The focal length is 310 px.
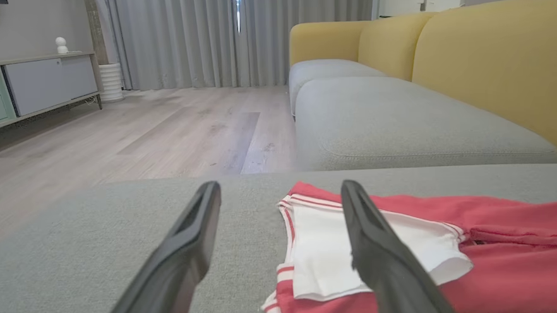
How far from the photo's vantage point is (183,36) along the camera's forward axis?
3597 millimetres

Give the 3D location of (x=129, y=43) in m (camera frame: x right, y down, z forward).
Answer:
(-1.745, -1.326, 3.626)

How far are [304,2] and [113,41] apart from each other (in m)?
2.261

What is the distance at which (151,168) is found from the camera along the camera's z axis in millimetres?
1477

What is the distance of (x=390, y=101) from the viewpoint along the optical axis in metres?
0.943

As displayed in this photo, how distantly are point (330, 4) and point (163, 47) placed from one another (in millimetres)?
1983

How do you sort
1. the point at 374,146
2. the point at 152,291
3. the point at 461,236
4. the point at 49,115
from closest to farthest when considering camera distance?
the point at 152,291 → the point at 461,236 → the point at 374,146 → the point at 49,115

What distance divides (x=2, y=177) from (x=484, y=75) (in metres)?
2.086

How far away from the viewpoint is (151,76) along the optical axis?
12.304 ft

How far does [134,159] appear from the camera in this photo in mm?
1598

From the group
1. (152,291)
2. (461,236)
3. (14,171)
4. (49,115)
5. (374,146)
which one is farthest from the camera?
(49,115)

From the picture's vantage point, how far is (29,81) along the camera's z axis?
1.972m

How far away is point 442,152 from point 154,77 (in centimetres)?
374.0

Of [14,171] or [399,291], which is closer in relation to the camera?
[399,291]

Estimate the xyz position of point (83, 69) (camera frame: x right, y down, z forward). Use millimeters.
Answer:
(-1621, -728, 2545)

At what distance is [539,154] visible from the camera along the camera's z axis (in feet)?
2.116

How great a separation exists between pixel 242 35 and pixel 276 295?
145.31 inches

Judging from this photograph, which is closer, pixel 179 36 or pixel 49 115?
pixel 49 115

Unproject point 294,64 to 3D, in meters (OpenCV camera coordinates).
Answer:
(0.149, -0.840, 2.839)

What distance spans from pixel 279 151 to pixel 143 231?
1.312 metres

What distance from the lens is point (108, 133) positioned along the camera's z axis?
206.0 centimetres

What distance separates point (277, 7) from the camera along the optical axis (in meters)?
3.461

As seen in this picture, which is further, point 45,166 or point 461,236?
point 45,166
